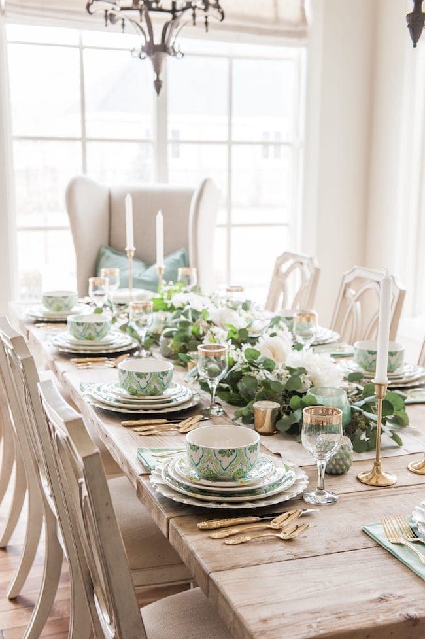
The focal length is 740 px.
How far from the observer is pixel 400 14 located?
4.18 meters

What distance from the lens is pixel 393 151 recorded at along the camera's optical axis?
4.32 metres

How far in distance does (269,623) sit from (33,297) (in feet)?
12.1

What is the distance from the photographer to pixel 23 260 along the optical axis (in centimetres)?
422

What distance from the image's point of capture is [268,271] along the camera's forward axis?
478 centimetres

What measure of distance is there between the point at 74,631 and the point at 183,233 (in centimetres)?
289

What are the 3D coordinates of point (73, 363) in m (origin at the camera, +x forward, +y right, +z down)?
(2.06, -0.39, 0.12)

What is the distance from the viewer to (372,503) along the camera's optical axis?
116 cm

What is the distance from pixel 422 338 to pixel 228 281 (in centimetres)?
126

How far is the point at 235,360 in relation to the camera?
1.70m

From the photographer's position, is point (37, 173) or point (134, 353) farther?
point (37, 173)

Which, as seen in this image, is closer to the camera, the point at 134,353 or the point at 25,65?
the point at 134,353

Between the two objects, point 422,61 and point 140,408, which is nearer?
point 140,408

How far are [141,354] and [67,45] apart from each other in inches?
104

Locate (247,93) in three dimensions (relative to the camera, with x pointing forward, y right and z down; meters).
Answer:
(4.53, 0.22, -1.39)

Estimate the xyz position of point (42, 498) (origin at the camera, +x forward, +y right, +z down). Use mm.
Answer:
(1712, -394, 416)

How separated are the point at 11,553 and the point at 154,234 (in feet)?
6.94

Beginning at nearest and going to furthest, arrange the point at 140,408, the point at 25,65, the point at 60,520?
the point at 60,520 → the point at 140,408 → the point at 25,65

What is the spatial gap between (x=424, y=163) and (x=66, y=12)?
2.12 m

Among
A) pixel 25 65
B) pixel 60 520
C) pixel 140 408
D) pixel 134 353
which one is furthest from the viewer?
pixel 25 65

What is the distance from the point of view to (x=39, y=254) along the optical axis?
4.25m

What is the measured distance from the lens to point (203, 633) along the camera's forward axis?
124 cm

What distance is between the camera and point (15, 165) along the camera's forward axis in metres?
4.13
